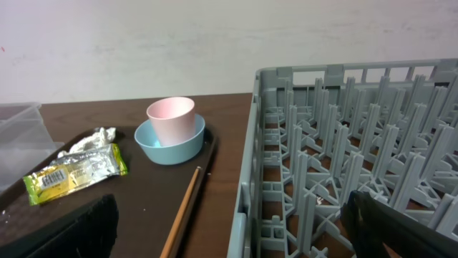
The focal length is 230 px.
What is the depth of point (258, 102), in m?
0.35
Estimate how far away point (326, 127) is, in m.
0.33
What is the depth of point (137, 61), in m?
0.60
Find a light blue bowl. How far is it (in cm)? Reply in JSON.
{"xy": [169, 155], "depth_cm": 36.0}
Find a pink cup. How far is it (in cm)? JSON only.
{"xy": [182, 125], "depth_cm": 35.3}
